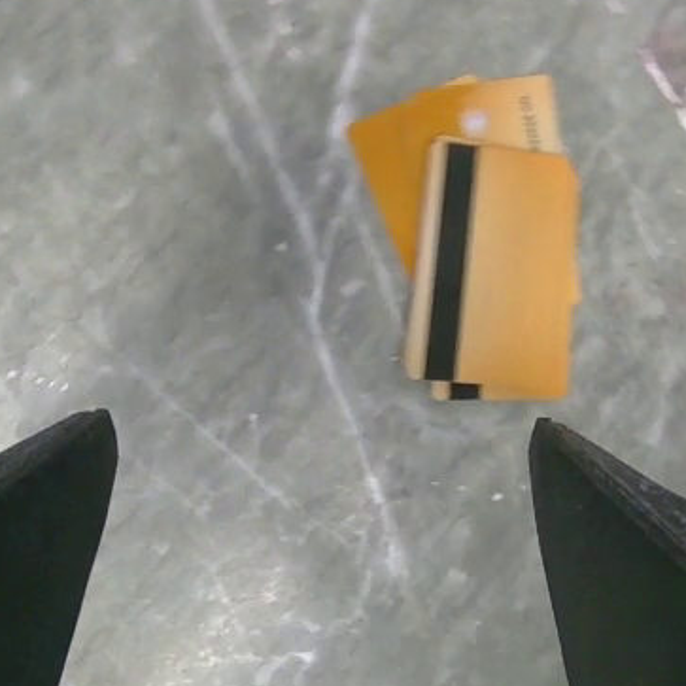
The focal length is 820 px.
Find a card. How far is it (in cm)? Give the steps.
Location: (492, 297)
Opposite edges: (484, 382), (512, 149)
Size in pixels = sqrt((512 - 484)^2 + (382 - 149)^2) = 235 px
Real size ≈ 8.6 cm
Depth = focal length * real size / size in pixels = 820 * 8.6 / 235 = 30.0 cm
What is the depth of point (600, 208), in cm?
31.3
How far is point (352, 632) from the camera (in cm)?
30.9
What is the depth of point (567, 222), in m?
0.306
